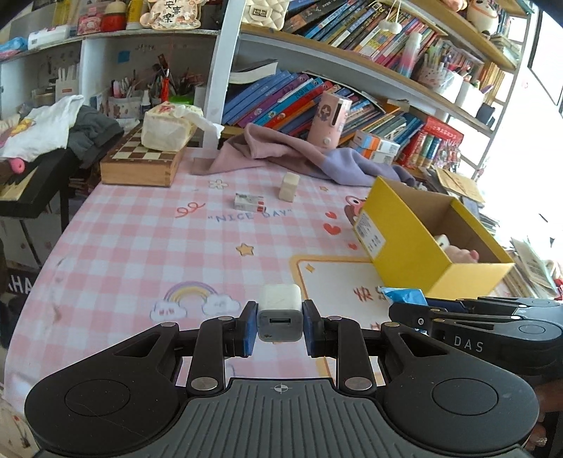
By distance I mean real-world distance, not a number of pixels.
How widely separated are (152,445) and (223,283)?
0.29 meters

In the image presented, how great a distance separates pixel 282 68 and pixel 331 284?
0.71 metres

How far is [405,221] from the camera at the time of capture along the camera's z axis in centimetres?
35.5

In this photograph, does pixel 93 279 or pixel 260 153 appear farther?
pixel 260 153

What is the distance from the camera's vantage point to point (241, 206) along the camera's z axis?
0.44m

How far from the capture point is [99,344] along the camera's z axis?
0.21 meters

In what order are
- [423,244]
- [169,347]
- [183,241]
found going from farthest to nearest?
[183,241] → [423,244] → [169,347]

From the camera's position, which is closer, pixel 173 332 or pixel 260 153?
pixel 173 332

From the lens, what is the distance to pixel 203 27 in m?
0.46

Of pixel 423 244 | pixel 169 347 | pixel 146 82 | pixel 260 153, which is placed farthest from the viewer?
pixel 146 82

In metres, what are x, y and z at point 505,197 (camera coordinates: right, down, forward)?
(1.238, -0.256, 1.057)

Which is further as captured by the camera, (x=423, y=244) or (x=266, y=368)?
(x=423, y=244)

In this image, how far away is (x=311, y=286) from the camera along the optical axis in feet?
1.16

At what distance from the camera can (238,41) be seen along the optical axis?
0.65 m

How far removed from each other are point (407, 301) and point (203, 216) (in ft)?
1.07

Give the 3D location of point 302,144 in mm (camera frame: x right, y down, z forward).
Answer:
(45, -228, 580)

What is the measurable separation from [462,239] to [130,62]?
1.10m

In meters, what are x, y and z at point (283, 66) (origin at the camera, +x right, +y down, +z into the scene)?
(0.002, -0.568, 0.706)

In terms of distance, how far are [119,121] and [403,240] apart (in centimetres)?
78.4

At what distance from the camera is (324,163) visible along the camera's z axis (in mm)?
588

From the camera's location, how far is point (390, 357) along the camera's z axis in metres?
0.08

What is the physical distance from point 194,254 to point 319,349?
283mm

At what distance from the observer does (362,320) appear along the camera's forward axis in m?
0.33
